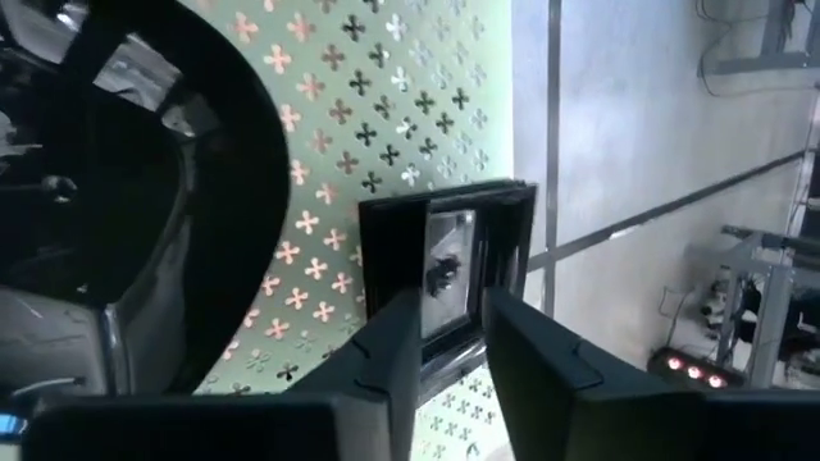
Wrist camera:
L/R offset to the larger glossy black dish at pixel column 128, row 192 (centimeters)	7.8 left
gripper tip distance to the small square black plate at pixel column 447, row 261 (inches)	1.2
